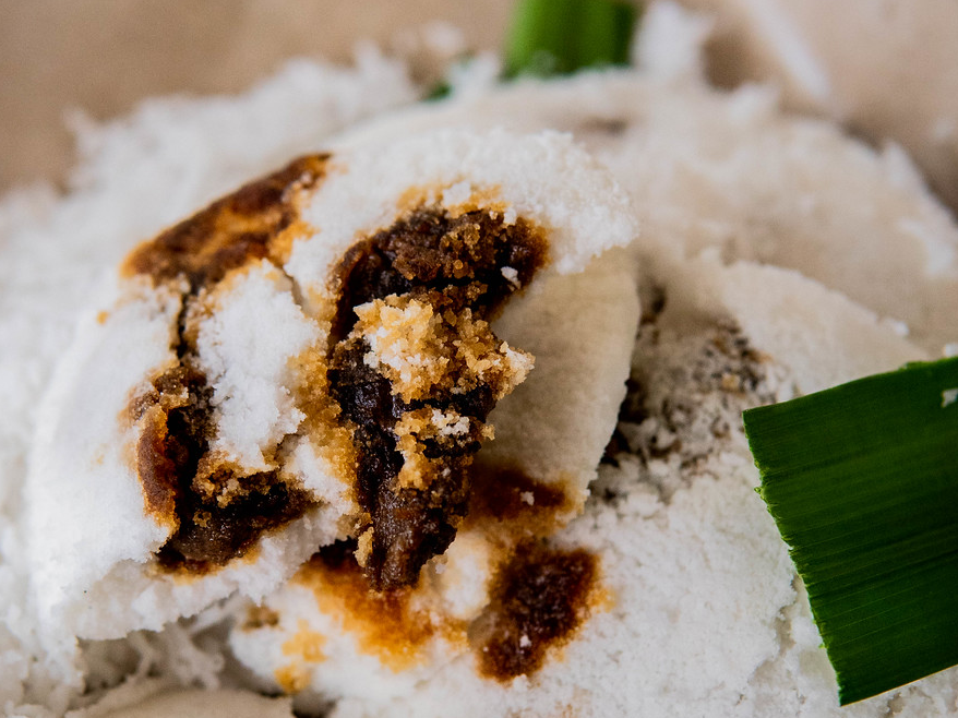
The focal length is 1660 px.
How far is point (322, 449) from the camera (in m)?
0.143
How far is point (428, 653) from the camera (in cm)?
15.0
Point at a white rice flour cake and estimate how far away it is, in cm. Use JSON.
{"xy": [323, 370], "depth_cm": 14.5}
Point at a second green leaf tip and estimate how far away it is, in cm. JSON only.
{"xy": [567, 30], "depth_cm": 23.0}
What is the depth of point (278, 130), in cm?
21.4
